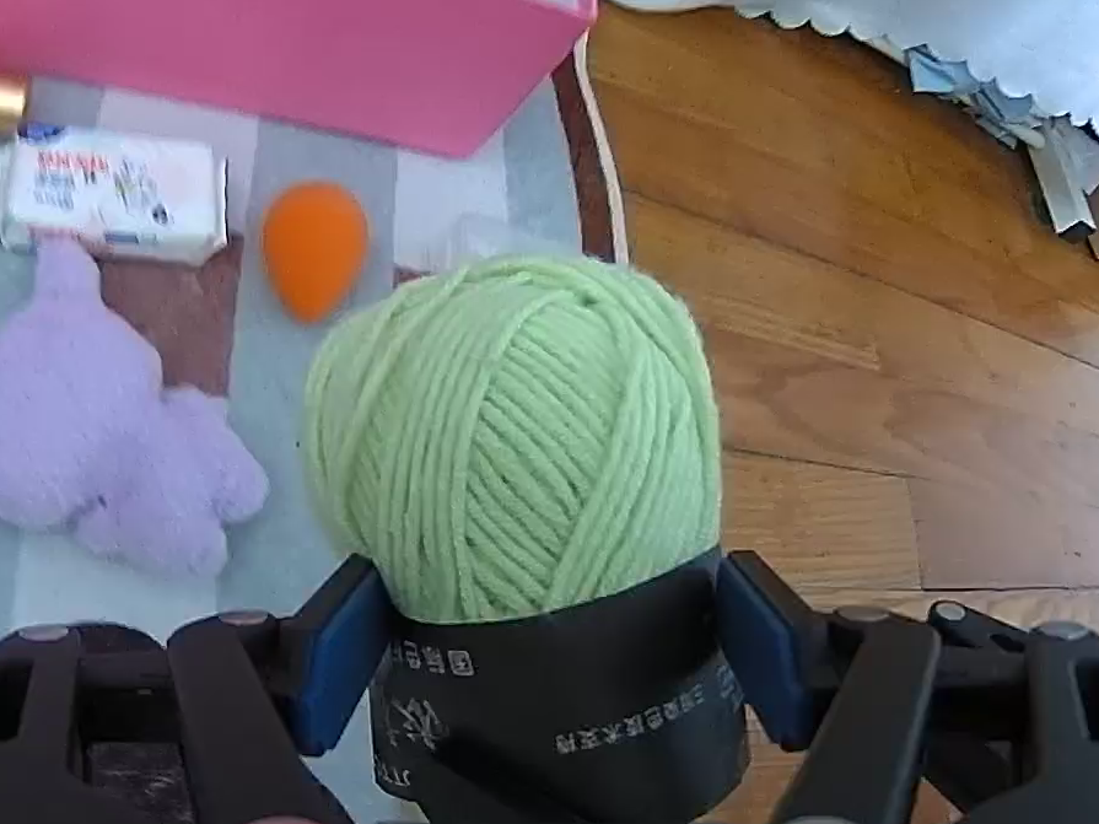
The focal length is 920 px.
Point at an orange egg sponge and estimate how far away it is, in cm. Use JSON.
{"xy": [314, 263], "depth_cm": 32.5}
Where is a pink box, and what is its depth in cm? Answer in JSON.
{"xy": [220, 11], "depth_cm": 30.3}
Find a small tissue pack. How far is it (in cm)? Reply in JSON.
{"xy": [116, 202], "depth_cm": 29.7}
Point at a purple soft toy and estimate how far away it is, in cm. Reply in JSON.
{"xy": [85, 441], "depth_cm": 24.8}
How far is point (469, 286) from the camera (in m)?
0.147
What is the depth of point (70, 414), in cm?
24.8
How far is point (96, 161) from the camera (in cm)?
29.8
